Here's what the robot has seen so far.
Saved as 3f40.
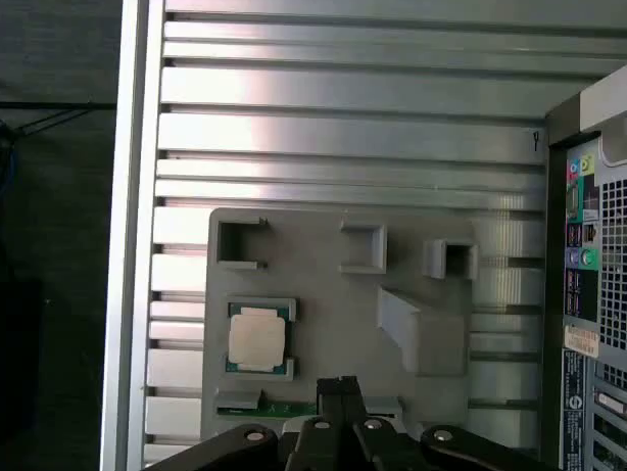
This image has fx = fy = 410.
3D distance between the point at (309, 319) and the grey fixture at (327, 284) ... 32 mm
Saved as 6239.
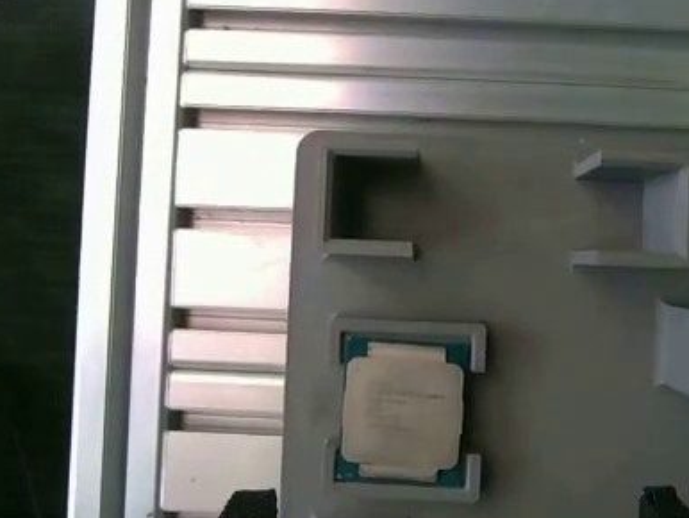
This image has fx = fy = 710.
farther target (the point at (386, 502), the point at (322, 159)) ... the point at (386, 502)
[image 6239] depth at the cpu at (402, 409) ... 258 mm
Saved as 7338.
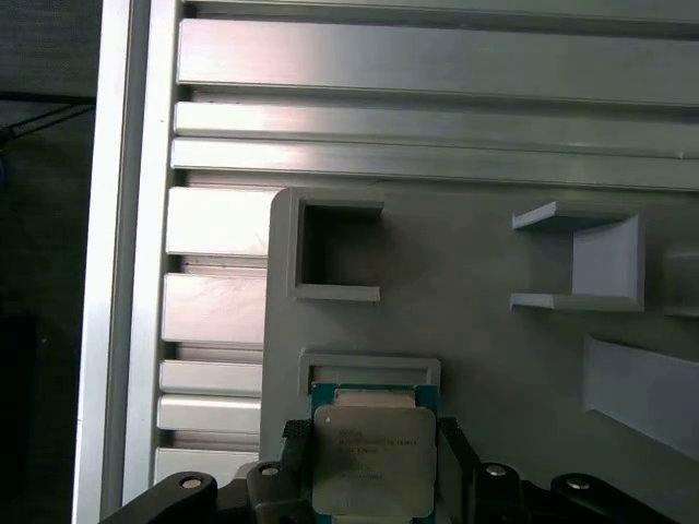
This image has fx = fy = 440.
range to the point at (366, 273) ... 191 mm
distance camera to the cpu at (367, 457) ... 148 mm
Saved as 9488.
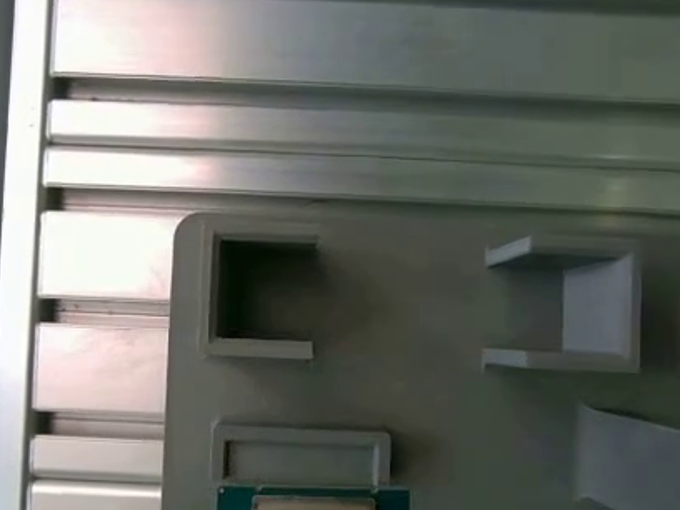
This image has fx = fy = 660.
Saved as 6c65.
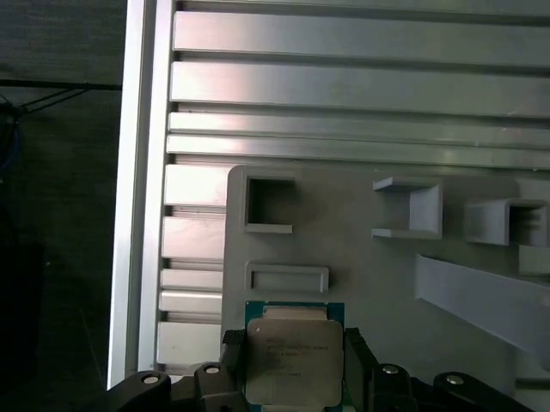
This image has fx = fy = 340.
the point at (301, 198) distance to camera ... 252 mm
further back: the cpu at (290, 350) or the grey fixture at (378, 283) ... the grey fixture
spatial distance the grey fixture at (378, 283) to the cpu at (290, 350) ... 123 mm
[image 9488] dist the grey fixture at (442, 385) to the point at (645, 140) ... 116 mm
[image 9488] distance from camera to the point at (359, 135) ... 243 mm
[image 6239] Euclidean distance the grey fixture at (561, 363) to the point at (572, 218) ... 56 mm
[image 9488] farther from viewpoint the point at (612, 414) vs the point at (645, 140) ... the point at (645, 140)
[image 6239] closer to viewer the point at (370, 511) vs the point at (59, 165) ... the point at (370, 511)
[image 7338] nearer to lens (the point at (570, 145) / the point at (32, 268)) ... the point at (570, 145)
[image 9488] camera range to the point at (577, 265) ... 220 mm
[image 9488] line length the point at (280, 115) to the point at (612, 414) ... 150 mm
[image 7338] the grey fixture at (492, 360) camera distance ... 190 mm
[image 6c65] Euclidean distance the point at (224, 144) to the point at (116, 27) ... 1157 mm
